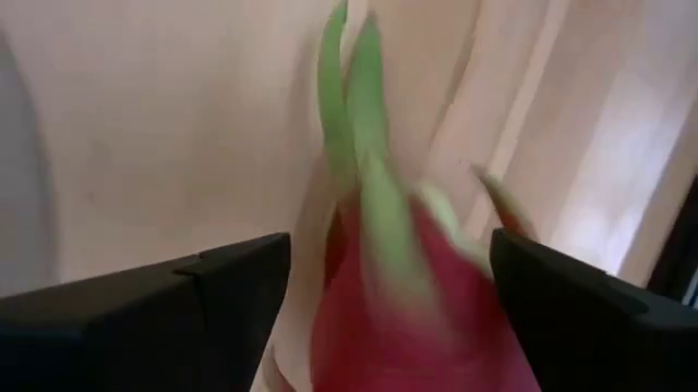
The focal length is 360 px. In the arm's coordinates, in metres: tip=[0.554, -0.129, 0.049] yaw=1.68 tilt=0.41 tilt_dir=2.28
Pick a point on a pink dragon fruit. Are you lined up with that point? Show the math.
Pink dragon fruit: pixel (420, 294)
Going straight down, the gripper lands at: (336, 228)
Gap right in the picture: about 0.011 m
Gap up in the picture: about -0.011 m
Picture right, in the arm's axes = (cos(yaw), sin(yaw)) = (cos(1.68), sin(1.68)) = (-0.109, 0.994)
Picture up, in the arm's axes = (-sin(yaw), cos(yaw)) = (-0.994, -0.109)
Move = gap right * picture right + gap up * picture up = 0.011 * (-0.109, 0.994) + (-0.011) * (-0.994, -0.109) = (0.010, 0.012) m
Goal = tip + move = (0.554, -0.129) + (0.010, 0.012) = (0.564, -0.117) m
Distance to move = sqrt(0.010^2 + 0.012^2) = 0.016 m
Lined up (within 0.02 m)? 0.016 < 0.02, so yes
